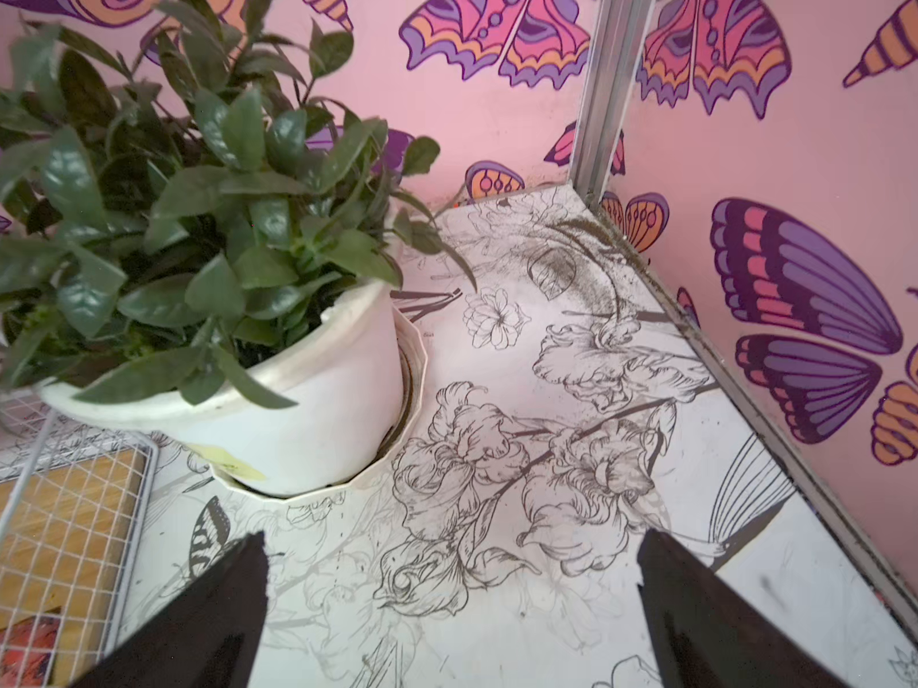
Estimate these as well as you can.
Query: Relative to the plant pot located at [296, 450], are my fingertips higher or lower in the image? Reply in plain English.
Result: In the image, the fingertips appear lower than the plant pot located at [296, 450].
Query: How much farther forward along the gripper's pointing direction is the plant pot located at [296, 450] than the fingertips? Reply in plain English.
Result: 8.9 centimetres or so.
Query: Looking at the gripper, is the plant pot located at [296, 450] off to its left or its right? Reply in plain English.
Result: The plant pot located at [296, 450]? left.
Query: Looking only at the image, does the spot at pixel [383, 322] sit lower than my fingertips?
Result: No.
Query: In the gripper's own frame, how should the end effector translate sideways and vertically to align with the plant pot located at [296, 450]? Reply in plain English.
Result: Move the gripper 8.1 centimetres left and 4.8 centimetres down.
